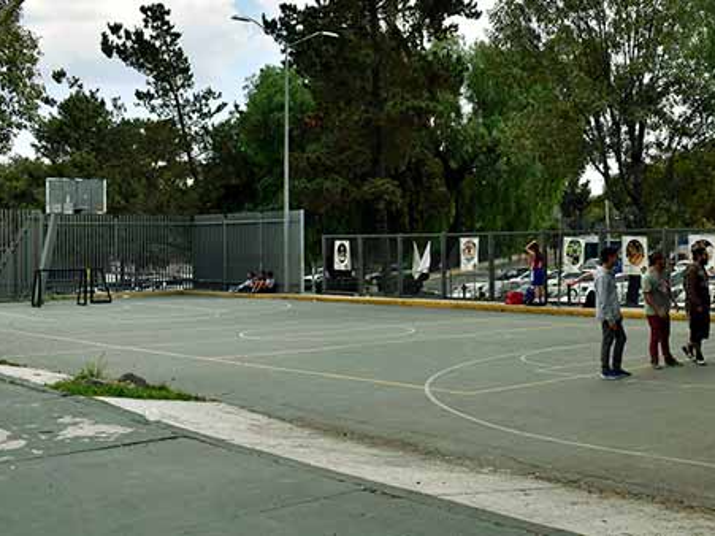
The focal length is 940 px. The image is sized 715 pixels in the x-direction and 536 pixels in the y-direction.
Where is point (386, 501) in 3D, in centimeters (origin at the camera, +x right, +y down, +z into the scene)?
(19, 159, 640)

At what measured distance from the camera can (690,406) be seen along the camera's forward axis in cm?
1090

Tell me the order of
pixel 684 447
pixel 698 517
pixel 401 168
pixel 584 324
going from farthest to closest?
1. pixel 401 168
2. pixel 584 324
3. pixel 684 447
4. pixel 698 517

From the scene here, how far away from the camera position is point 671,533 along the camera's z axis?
5.88m

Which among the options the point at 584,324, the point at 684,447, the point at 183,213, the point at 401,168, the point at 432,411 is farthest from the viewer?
the point at 183,213

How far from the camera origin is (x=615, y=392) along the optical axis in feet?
39.5

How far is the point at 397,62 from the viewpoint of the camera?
41.7 metres

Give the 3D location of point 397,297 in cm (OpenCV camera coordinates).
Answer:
(137, 101, 3246)

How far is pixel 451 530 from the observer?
5.74 metres

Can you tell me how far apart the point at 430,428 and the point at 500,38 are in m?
26.7

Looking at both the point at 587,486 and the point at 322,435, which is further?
the point at 322,435

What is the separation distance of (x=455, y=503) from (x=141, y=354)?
11723 mm

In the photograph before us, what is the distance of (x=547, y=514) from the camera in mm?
6264

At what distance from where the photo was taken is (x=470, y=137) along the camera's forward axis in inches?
1808

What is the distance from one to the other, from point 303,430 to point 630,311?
16.9 meters

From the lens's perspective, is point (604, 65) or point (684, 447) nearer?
point (684, 447)

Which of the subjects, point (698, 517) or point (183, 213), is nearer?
point (698, 517)

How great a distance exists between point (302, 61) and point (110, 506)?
36.7 meters

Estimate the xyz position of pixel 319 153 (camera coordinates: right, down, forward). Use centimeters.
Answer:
(-173, -523, 4287)

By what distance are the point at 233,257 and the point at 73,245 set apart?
6.50 metres

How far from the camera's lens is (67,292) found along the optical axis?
1454 inches

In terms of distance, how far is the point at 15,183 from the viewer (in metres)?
69.0

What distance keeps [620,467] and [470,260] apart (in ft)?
74.9
